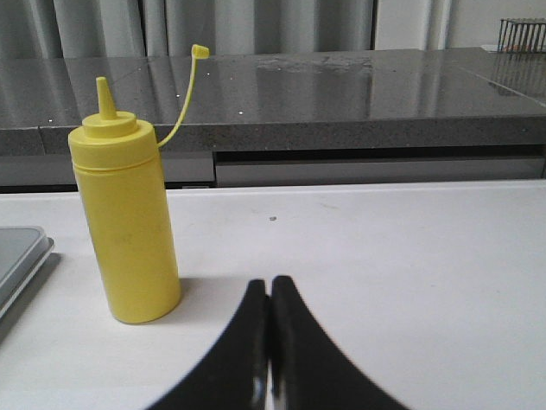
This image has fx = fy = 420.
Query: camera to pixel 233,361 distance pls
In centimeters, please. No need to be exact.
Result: It's 8 cm away.
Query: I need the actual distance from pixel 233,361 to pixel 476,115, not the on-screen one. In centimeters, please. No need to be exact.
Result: ~57 cm
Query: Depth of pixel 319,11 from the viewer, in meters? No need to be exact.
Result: Maybe 1.07 m.
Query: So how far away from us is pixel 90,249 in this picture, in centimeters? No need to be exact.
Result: 48 cm or so.
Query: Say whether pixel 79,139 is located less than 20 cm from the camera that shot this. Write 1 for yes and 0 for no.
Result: 0
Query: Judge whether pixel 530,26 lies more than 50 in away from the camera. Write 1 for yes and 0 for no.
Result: 0
